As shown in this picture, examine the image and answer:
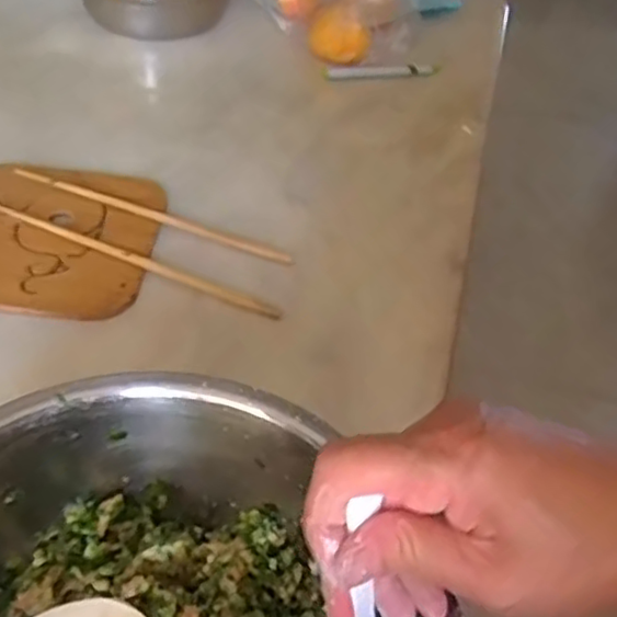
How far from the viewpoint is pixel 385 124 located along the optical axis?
2.247 feet

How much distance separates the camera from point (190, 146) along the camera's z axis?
2.003ft

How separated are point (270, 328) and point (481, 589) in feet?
0.94

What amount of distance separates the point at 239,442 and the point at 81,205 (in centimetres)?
30.5

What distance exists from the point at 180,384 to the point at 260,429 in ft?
0.14

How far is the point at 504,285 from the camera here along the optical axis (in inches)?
43.43

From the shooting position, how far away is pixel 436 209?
23.39 inches

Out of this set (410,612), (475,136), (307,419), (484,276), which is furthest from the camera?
(484,276)

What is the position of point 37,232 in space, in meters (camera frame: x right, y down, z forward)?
(-0.204, -0.057, 0.516)

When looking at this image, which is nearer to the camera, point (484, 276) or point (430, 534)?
point (430, 534)

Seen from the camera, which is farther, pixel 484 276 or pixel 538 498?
pixel 484 276

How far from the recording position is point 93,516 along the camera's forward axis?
0.34m

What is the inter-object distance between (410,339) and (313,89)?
339 mm

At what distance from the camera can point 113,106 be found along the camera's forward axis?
665 mm

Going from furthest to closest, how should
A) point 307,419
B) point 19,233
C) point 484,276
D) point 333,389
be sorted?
point 484,276 > point 19,233 > point 333,389 > point 307,419

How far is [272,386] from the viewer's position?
0.45 meters

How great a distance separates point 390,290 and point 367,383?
0.313 ft

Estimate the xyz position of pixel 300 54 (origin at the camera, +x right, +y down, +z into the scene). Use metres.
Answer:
(-0.009, -0.287, 0.765)

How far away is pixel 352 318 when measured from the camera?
0.50 meters

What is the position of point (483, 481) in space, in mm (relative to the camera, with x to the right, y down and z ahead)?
(52, 52, 214)

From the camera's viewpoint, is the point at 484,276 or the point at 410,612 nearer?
the point at 410,612

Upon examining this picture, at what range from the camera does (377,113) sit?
2.290 ft

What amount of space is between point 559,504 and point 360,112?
54.4 centimetres
